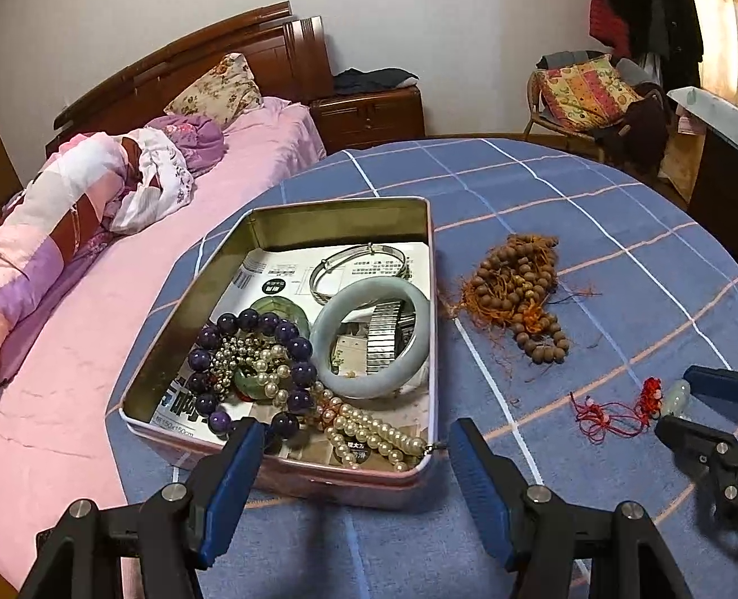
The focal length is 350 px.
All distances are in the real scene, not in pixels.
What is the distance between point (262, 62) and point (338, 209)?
1.675m

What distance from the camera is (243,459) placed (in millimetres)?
87

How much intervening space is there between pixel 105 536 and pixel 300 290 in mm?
212

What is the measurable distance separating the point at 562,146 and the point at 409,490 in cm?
192.9

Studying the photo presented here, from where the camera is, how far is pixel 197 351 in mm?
179

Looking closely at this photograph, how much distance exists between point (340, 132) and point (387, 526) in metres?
1.696

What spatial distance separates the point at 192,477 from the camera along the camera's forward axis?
0.239ft

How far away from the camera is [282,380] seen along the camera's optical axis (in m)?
0.165

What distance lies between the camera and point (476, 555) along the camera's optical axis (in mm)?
111

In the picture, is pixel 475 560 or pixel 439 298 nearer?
pixel 475 560

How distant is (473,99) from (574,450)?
215.2 cm

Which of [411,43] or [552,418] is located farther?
[411,43]

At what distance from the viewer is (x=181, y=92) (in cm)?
140.9

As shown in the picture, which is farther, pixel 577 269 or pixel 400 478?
pixel 577 269

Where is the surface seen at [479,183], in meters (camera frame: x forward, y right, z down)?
(0.337, 0.115, -0.123)

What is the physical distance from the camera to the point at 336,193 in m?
0.348

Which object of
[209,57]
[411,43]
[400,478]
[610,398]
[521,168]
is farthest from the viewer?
[411,43]

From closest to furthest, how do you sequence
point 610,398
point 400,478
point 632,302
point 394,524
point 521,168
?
1. point 400,478
2. point 394,524
3. point 610,398
4. point 632,302
5. point 521,168

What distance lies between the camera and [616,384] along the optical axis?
0.161 m

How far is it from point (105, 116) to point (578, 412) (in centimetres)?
242.7

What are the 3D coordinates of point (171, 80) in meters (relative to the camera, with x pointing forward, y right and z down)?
(1.378, -1.034, -1.223)

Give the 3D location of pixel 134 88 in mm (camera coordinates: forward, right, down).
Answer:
(1376, -1306, -1264)

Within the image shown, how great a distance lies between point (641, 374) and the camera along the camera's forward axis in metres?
0.161
